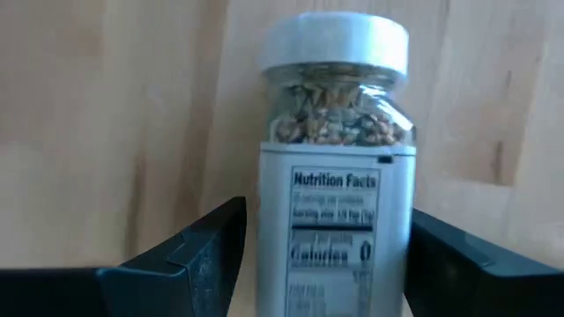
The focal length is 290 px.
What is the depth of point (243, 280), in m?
0.117
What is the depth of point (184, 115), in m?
0.111
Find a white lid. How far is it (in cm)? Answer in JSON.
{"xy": [323, 36], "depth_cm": 7.2}
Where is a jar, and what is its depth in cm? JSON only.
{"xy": [337, 171], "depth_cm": 7.2}
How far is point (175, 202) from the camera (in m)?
0.113
